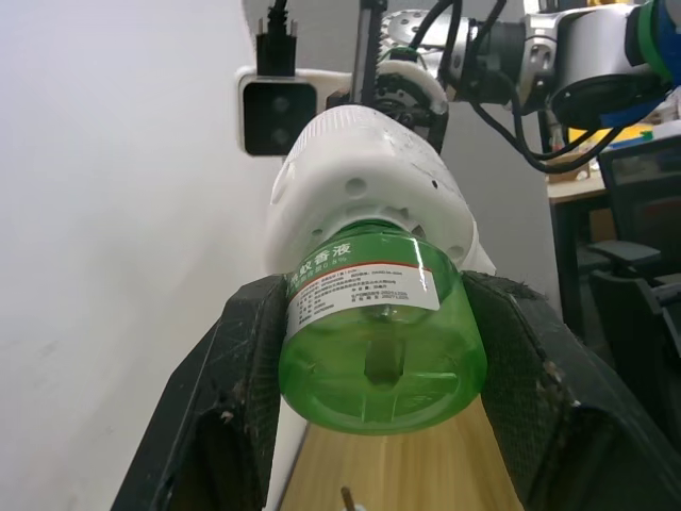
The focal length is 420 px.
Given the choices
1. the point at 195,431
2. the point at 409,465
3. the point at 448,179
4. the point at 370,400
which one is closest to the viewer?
the point at 195,431

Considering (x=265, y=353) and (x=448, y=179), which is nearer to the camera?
(x=265, y=353)

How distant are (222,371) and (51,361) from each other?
193mm

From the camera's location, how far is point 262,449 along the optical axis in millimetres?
67

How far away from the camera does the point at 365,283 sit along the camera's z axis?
0.077m

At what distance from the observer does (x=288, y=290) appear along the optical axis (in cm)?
9.1

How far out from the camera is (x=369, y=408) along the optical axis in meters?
0.084

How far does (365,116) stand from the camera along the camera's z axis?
11.9cm

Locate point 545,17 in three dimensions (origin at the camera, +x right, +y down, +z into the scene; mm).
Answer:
(137, -159, 279)

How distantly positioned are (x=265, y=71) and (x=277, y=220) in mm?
134

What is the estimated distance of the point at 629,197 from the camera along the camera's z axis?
35.28 inches

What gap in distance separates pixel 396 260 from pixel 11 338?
19.8cm

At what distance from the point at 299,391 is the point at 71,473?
18.9cm

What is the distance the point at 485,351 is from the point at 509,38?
26.9 cm

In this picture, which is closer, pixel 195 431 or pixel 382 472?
pixel 195 431

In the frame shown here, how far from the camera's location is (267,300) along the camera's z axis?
79 millimetres

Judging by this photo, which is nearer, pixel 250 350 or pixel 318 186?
pixel 250 350

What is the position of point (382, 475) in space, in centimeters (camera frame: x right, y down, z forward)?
(4.2, 22.9, 43.2)

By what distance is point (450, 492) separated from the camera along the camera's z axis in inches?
15.22

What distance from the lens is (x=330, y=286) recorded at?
0.258ft

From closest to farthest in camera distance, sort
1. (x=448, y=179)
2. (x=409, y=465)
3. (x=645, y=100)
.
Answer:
(x=448, y=179) < (x=645, y=100) < (x=409, y=465)

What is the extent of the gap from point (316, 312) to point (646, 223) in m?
1.061

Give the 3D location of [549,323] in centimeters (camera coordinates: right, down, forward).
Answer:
(3.4, 1.1, 6.9)
